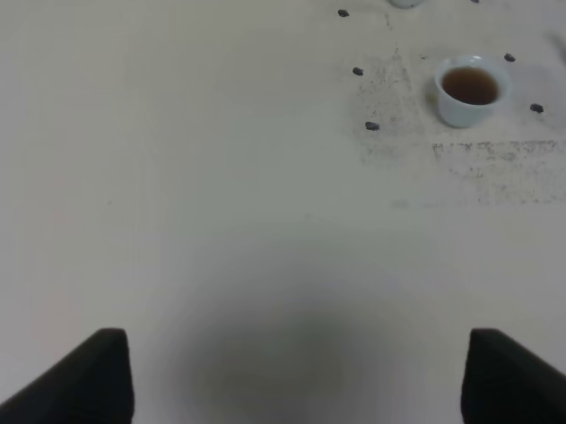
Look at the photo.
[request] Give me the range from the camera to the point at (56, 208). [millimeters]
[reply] 387
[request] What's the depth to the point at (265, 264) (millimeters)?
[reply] 369
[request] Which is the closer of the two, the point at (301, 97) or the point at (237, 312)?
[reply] point at (237, 312)
